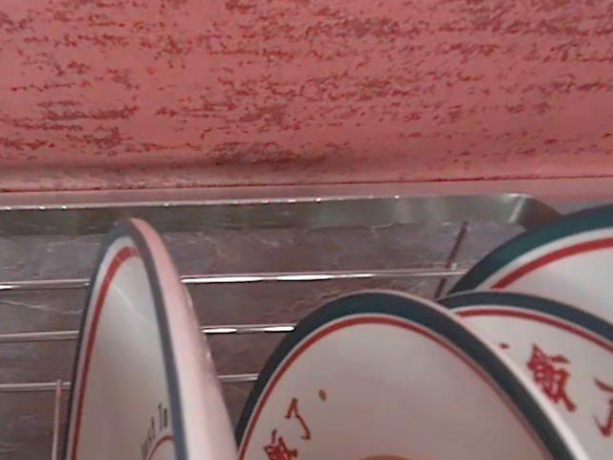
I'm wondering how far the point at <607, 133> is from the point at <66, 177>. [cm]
about 32.2cm
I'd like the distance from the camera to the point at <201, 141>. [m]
about 0.369m
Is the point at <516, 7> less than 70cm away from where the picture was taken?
yes
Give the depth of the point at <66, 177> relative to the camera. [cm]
about 37.1cm
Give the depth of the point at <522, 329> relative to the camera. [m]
about 0.170m
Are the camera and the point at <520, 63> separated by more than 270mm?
yes
